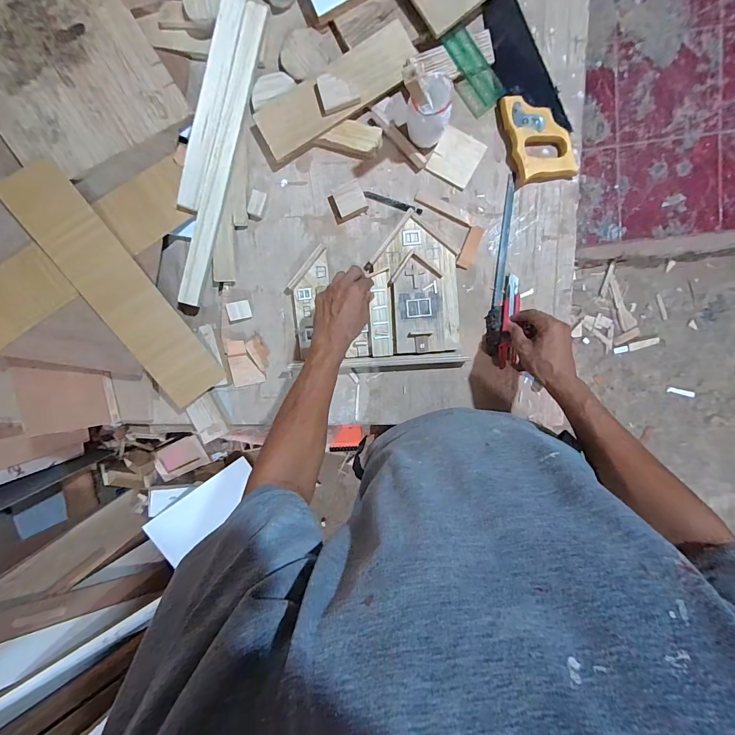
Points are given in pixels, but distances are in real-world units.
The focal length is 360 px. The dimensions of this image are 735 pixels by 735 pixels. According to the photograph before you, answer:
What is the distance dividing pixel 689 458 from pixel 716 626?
62.90 inches

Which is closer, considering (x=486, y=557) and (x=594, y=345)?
(x=486, y=557)

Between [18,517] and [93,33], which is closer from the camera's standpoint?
[93,33]

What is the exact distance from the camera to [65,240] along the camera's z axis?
588 millimetres

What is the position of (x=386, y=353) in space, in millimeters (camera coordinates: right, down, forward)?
(34, -25, 638)

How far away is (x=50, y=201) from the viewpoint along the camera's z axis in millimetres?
575

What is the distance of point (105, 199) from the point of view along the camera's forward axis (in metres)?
0.59

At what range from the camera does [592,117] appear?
1.17 metres

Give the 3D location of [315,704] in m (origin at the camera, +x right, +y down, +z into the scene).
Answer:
(-0.025, 0.166, 0.177)

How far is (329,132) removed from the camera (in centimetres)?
61.2

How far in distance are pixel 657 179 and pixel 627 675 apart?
4.872 feet

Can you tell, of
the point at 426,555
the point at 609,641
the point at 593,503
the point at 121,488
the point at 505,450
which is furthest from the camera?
the point at 121,488

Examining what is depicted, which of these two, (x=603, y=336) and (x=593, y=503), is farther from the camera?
(x=603, y=336)

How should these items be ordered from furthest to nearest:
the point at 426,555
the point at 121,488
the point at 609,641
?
1. the point at 121,488
2. the point at 426,555
3. the point at 609,641

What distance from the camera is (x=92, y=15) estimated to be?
1.871 feet

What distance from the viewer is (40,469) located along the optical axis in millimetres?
1318

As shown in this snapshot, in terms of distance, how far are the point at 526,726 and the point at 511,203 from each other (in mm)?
676

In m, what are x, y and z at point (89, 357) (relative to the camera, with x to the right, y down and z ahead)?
(-0.492, -0.018, 0.637)

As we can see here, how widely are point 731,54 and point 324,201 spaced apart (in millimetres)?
1468

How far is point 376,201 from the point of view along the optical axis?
25.09 inches

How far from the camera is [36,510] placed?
1.41 metres

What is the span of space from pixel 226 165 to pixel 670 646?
0.76 metres

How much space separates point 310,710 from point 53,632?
1.68 meters
